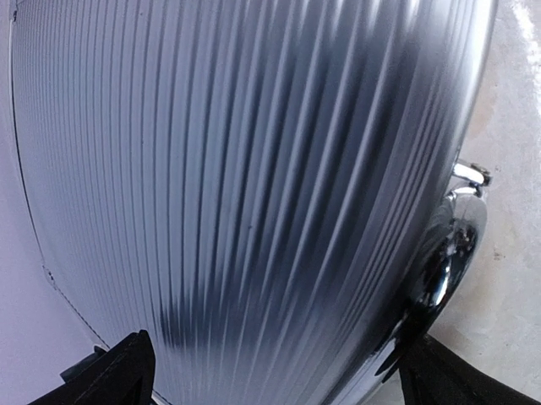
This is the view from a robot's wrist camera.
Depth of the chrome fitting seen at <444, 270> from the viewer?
4.5 centimetres
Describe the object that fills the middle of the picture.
It is a large, curved, silvery object with a ribbed surface, though exactly what it is isn't clear.
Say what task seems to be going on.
The gripper is close to a ribbed, silvery object and may be reaching for it or the shiny part at its edge, but the exact task isn't clear.
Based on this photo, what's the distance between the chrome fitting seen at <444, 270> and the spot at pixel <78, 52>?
10.9 centimetres
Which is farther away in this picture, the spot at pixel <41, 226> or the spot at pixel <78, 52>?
the spot at pixel <41, 226>
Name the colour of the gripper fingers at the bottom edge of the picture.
The gripper fingers are black.
